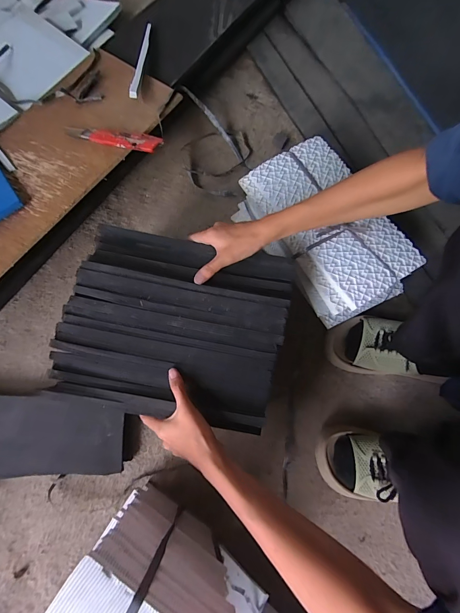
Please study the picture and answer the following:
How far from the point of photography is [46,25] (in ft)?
2.096

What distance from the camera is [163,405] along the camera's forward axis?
38.2 centimetres

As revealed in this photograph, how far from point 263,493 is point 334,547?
0.260 feet

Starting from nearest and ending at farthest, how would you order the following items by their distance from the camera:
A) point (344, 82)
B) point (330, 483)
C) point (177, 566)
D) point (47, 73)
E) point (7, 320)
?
1. point (177, 566)
2. point (330, 483)
3. point (7, 320)
4. point (47, 73)
5. point (344, 82)

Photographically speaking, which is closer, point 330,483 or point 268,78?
point 330,483

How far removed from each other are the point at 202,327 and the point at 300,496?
1.109 ft

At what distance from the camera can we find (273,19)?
739 millimetres

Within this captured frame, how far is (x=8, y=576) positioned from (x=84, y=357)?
1.256 feet

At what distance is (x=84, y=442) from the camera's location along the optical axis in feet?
1.591

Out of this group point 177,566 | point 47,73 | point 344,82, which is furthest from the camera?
point 344,82

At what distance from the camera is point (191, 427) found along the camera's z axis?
1.165 ft

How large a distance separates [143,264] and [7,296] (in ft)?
1.048

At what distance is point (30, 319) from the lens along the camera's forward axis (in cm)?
55.5

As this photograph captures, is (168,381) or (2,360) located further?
(2,360)

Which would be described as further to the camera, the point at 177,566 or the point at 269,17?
the point at 269,17

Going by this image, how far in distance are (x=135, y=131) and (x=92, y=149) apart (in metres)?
0.084

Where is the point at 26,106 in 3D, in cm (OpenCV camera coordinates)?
(-39.4, -38.8, 59.8)

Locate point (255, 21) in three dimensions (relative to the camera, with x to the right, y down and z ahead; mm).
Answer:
(58, -655, 708)

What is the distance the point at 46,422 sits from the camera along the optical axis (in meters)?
0.492

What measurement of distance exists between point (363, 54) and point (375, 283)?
0.604 m

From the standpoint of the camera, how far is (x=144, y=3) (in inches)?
30.09

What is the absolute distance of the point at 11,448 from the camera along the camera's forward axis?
0.483m

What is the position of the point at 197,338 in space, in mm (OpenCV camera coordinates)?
(-42, 41, 399)
